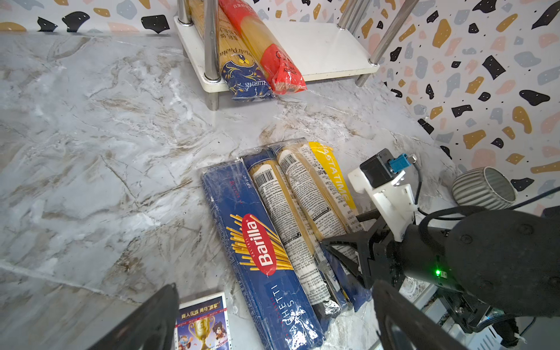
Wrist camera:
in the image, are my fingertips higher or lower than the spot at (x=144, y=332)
higher
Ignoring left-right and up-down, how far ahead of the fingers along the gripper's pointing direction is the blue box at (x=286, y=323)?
81mm
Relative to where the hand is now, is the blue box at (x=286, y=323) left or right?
right
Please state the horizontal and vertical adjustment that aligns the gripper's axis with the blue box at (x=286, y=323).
14mm to the right, 159mm down
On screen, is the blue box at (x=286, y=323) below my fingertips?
yes
